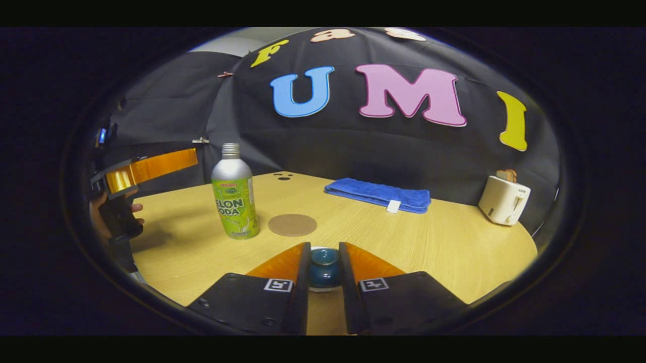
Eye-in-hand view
the surface at (x=326, y=173) distance from viewpoint:
28.2 inches
lens-to-surface at (x=356, y=120) distance:
19.4 inches
camera range to the surface at (x=434, y=153):
15.1 inches
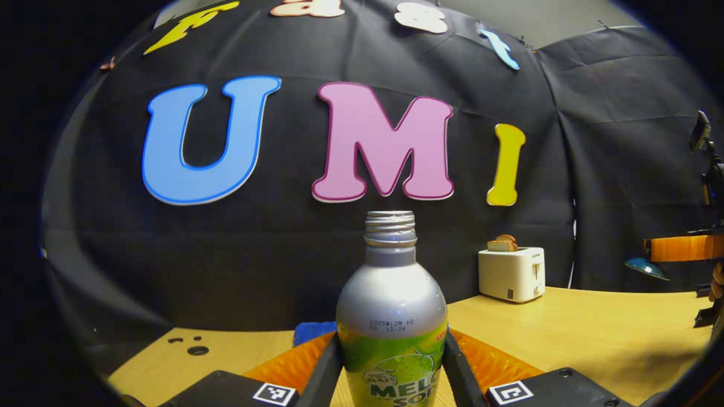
the surface at (x=194, y=266) distance from viewpoint:
16.3 inches
lens-to-surface at (x=485, y=158) distance:
25.6 inches
camera range to the surface at (x=277, y=261):
18.8 inches
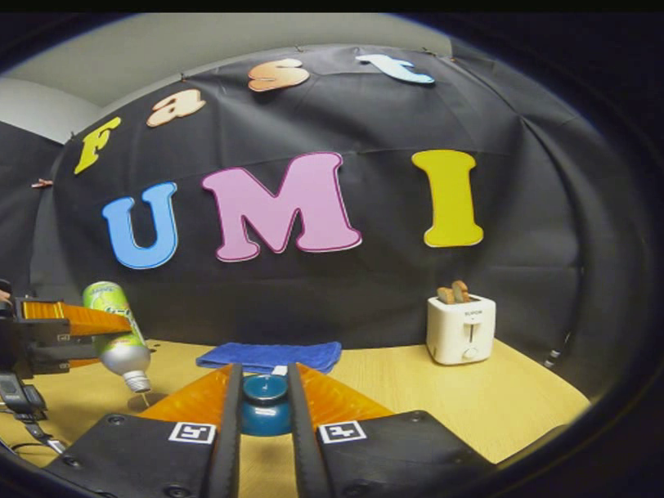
the surface at (x=347, y=432) distance from viewpoint:
2.3 inches
lens-to-surface at (x=195, y=262) distance:
24.3 inches
camera range to the surface at (x=244, y=303):
24.4 inches
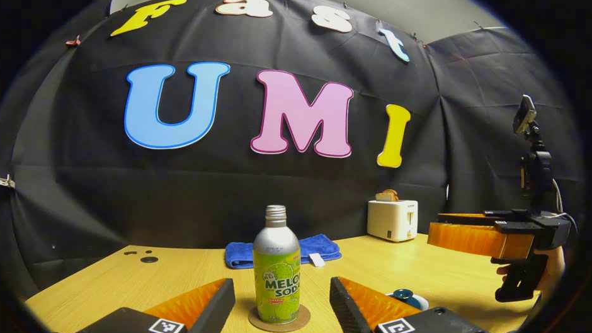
the surface at (x=150, y=263) distance from viewpoint:
13.6 inches
lens-to-surface at (x=204, y=80) distance:
19.0 inches
camera range to the surface at (x=361, y=293):
3.9 inches
